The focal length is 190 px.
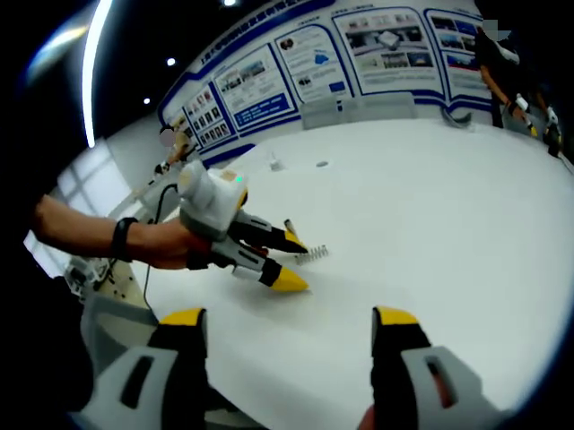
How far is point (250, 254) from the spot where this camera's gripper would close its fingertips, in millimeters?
107

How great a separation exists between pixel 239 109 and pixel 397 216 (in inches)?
114.95

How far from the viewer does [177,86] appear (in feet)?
8.21

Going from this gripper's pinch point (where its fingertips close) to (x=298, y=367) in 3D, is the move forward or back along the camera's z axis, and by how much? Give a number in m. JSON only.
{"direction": "forward", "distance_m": 0.039}

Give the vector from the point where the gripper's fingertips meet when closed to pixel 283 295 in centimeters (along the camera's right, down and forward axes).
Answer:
(-1.3, 4.2, 12.8)

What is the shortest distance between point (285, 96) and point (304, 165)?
201.5cm

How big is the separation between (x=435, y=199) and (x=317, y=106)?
1947 mm

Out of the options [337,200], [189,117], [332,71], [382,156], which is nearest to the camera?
[337,200]

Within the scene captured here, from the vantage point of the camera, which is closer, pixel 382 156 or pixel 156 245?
pixel 156 245

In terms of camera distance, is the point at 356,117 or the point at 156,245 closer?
the point at 156,245

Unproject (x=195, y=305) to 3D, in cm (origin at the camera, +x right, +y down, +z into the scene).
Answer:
(-17.1, 15.1, 28.9)

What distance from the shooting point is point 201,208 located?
6.77 inches

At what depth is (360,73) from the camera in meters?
1.43

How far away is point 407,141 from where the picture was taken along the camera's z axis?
1.691 feet

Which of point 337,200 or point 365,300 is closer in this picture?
point 365,300

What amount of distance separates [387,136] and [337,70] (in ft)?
5.33

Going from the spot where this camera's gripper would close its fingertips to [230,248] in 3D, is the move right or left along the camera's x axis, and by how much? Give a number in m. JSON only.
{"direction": "left", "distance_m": 0.071}

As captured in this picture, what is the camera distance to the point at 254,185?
24.60 inches

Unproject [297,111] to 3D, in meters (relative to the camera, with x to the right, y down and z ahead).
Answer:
(0.095, -1.426, 2.131)

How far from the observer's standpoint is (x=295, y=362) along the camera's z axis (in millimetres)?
171

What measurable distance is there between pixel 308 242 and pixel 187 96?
3862 mm

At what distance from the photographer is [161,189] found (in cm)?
131.9

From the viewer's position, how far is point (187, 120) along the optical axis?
302.3 cm

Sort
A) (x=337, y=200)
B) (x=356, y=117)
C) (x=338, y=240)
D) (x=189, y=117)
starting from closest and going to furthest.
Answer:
(x=338, y=240) < (x=337, y=200) < (x=356, y=117) < (x=189, y=117)

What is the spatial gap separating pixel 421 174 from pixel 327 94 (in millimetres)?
1991

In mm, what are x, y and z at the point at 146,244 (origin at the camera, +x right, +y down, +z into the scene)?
(-171, 26, 177)

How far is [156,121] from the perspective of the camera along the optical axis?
334.6 centimetres
